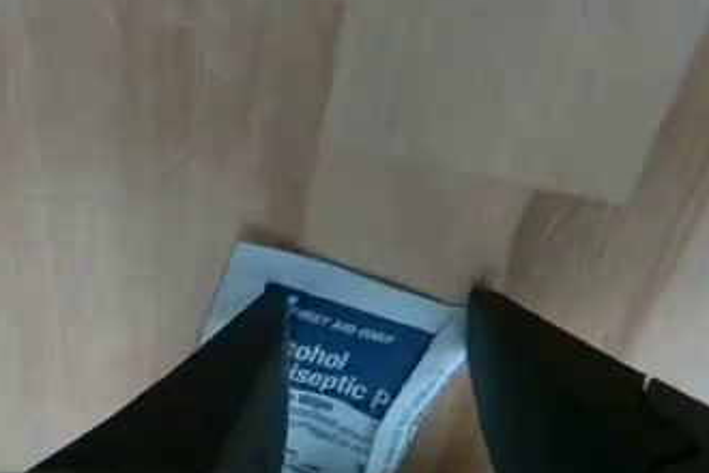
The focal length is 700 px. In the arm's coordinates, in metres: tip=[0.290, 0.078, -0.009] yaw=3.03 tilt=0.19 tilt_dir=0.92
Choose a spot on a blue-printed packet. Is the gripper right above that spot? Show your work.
Blue-printed packet: pixel (338, 373)
Where the gripper would land: (397, 333)
Error right in the image ≈ -0.009 m
Error up in the image ≈ -0.007 m
Image right, in the arm's axes = (cos(yaw), sin(yaw)) = (cos(3.03), sin(3.03)) = (-0.994, 0.111)
Image up, in the arm's axes = (-sin(yaw), cos(yaw)) = (-0.111, -0.994)
Move = error right × image right + error up × image up = -0.009 × (-0.994, 0.111) + (-0.007) × (-0.111, -0.994) = (0.010, 0.006) m
Goal = tip + move = (0.290, 0.078) + (0.010, 0.006) = (0.300, 0.084) m
Length of the move = √(0.010² + 0.006²) = 0.012 m
Lined up (within 0.02 m)? 0.012 < 0.02, so yes
